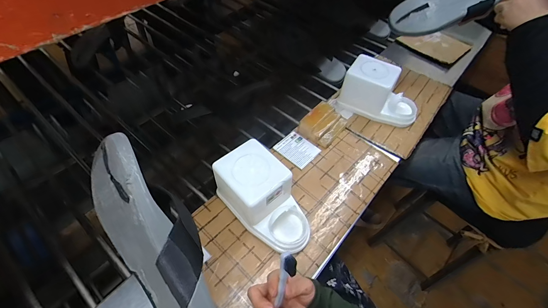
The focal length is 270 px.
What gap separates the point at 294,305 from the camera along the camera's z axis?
15.66 inches

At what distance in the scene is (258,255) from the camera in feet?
1.54

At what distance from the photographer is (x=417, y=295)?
1182 millimetres

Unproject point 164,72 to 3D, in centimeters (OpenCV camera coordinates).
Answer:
(-50.1, -37.4, 123.0)

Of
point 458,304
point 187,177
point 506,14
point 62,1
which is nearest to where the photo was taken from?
point 62,1

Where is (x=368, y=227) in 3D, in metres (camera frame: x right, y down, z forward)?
(0.465, 0.359, 1.315)

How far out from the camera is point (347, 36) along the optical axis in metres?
1.07

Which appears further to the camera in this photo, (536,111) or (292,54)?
(292,54)

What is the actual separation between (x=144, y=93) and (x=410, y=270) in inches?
53.64

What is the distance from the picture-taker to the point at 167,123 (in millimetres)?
1061

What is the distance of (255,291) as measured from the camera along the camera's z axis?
372mm

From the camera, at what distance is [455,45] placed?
895mm

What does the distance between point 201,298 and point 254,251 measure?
0.19m

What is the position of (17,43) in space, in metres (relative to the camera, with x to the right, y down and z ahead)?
(-0.191, -0.082, 0.200)

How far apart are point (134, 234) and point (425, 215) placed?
4.573 feet

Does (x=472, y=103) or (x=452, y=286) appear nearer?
(x=472, y=103)

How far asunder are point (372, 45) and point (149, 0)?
0.96 meters

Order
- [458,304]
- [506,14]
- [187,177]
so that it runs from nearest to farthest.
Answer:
[506,14] → [187,177] → [458,304]

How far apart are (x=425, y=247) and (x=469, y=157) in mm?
732

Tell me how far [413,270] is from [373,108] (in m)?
0.93

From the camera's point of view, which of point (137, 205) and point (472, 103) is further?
point (472, 103)

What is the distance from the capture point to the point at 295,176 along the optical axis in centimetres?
56.7

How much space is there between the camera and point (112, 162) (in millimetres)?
308
